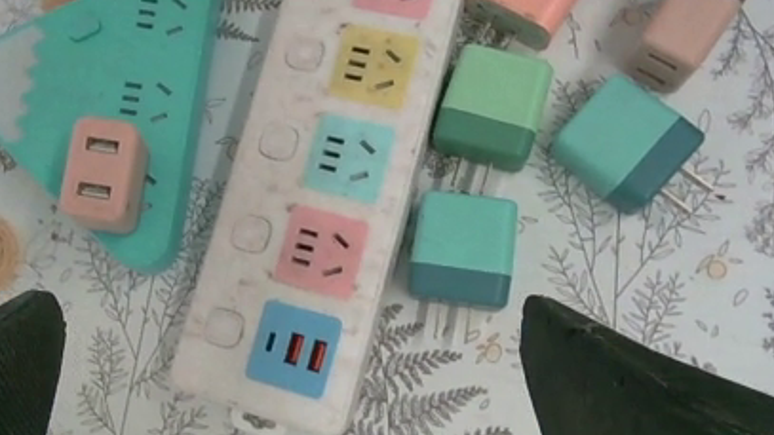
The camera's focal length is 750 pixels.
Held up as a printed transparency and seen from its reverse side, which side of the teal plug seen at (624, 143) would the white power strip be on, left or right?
right
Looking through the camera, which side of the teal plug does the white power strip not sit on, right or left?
right
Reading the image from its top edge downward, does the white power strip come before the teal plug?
no
